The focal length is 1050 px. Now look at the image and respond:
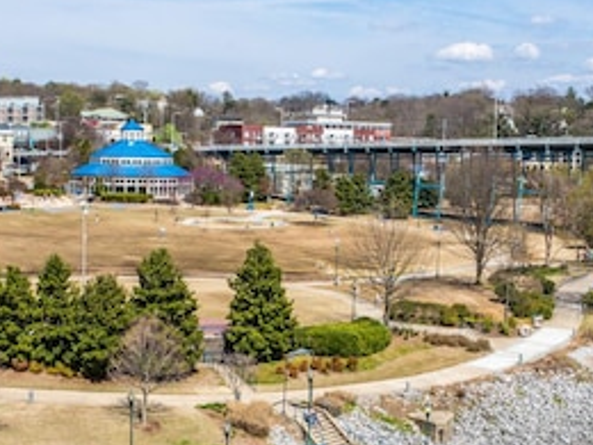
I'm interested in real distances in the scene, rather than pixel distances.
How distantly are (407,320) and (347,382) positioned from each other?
10702mm

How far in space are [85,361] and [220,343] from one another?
7.39 m

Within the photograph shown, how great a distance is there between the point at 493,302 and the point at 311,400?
22058mm

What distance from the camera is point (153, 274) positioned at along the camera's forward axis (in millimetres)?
38411

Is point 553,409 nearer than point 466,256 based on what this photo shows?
Yes

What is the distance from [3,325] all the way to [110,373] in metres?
4.40

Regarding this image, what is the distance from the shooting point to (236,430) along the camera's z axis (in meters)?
32.7

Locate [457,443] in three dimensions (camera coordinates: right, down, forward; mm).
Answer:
(5361, 7399, 35189)

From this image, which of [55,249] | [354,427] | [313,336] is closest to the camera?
[354,427]

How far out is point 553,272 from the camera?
6503cm

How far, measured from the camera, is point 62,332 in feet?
122

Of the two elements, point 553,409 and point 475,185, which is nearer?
point 553,409

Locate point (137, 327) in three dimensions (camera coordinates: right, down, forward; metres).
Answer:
(-5.38, 3.57, 35.60)

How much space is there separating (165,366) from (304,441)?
17.2 feet

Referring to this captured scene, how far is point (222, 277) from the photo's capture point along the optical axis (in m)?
61.1

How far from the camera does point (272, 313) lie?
40.2 metres

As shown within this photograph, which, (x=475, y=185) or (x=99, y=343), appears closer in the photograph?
(x=99, y=343)

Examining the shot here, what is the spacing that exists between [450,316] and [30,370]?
2013cm

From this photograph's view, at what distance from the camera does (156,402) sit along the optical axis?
114ft

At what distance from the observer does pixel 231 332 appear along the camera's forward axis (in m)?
40.3

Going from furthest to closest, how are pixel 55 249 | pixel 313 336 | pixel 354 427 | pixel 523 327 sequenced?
pixel 55 249 > pixel 523 327 > pixel 313 336 > pixel 354 427

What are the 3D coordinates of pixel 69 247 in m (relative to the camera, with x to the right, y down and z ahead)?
(-15.48, 1.74, 71.57)

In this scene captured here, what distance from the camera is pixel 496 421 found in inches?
1460
